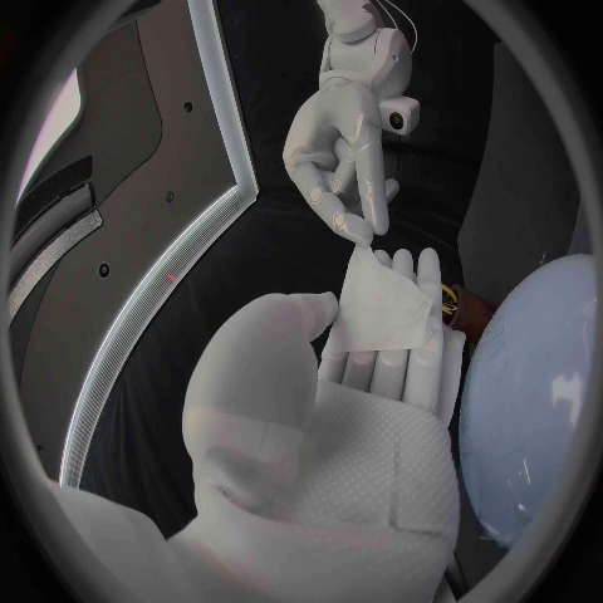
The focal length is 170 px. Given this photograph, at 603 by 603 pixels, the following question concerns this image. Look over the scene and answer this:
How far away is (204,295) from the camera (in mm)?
1068

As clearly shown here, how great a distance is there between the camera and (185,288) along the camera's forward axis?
114.3 centimetres

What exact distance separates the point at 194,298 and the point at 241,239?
51.8 centimetres

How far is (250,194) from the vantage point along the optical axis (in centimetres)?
146.8

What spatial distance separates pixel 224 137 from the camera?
1033mm

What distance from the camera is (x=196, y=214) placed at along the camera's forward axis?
3.671 ft

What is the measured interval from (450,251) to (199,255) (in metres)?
1.78

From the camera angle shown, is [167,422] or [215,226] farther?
[215,226]

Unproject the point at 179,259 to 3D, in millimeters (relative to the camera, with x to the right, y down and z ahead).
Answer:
(-984, -269, 1113)

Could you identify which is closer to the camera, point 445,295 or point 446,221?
point 445,295

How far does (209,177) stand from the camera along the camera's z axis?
3.565 feet

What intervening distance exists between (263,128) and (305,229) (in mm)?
809

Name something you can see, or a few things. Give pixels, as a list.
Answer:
- folded white sheet mask (383, 308)

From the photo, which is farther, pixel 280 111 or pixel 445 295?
pixel 280 111

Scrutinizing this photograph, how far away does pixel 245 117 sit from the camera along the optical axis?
1.08 metres

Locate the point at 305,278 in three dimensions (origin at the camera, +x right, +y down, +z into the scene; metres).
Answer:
(0.011, -0.106, 0.949)

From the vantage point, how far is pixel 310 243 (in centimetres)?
106.6

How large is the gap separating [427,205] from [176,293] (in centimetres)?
189.0
